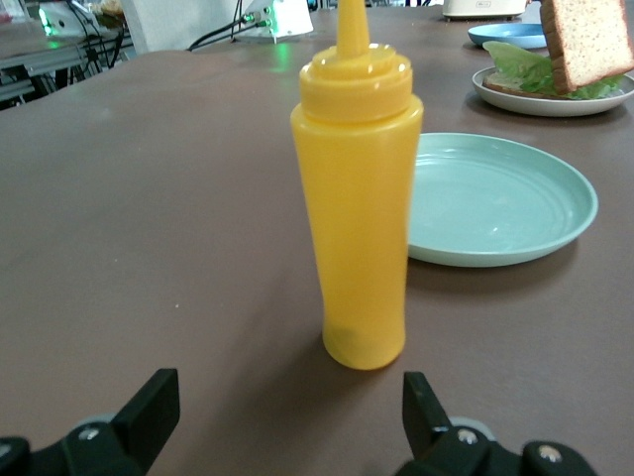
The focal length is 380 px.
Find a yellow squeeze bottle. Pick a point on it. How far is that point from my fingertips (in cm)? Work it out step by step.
Where the fingertips would meet: pixel (294, 379), depth ≈ 16.4 cm
Yellow squeeze bottle: pixel (359, 198), depth ≈ 13.5 cm
Ahead = object depth - fingertip depth = 13.5 - 16.4 = -2.9 cm
Right of the fingertips ≈ 2.5 cm
Down from the fingertips ≈ -7.4 cm
Straight-line distance = √(ahead² + right² + down²) = √((-2.9)² + 2.5² + (-7.4)²) = 8.3 cm
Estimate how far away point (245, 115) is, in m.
0.55
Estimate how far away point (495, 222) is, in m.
0.29
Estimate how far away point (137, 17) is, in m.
1.02
